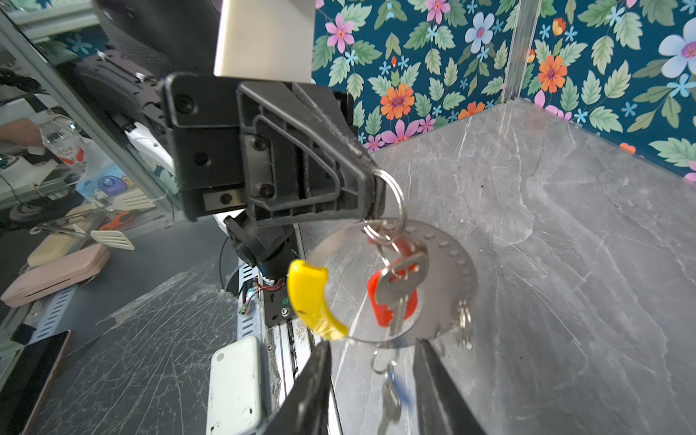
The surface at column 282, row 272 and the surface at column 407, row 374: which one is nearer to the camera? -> the surface at column 407, row 374
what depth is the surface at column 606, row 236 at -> about 39.5 centimetres
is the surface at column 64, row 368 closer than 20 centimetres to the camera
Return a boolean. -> false
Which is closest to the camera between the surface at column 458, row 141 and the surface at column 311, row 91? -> the surface at column 311, row 91
